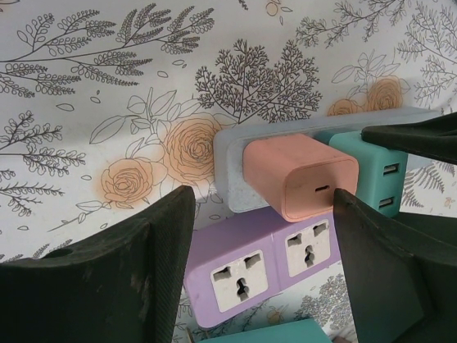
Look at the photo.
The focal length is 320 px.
> How big is the sideways gap from the hand to the grey strip at (233, 177), and which way?
1.5 cm left.
> Does the end effector have to travel left to line up with the salmon plug at (299, 176)? True or false?
False.
> Along the approach direction, how far is the grey strip at (233, 177) past the fingertips?
1.9 cm.
